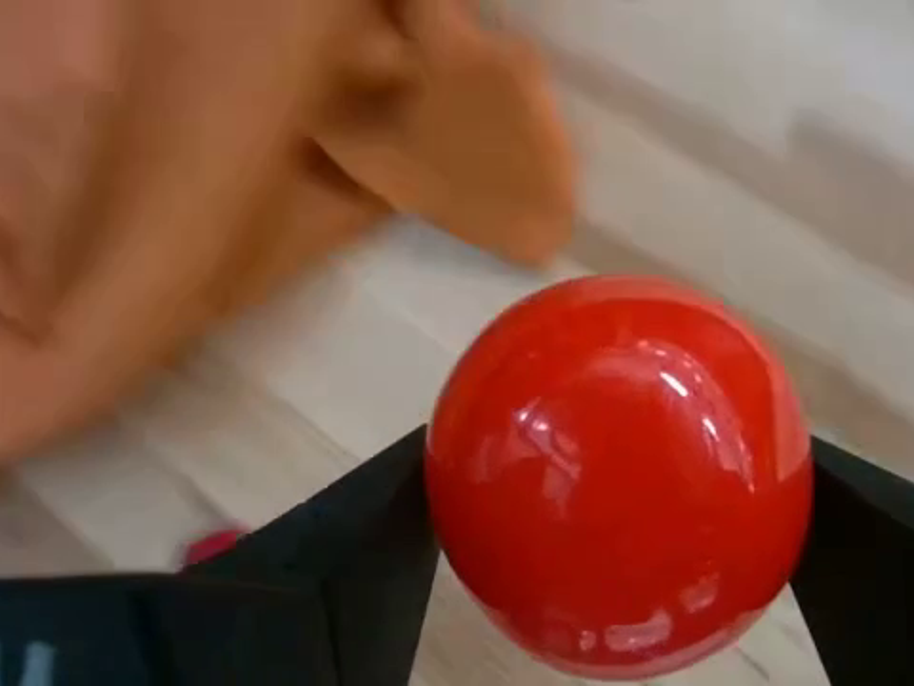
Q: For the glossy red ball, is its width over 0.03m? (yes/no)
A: Yes
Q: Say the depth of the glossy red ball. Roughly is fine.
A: 0.08m
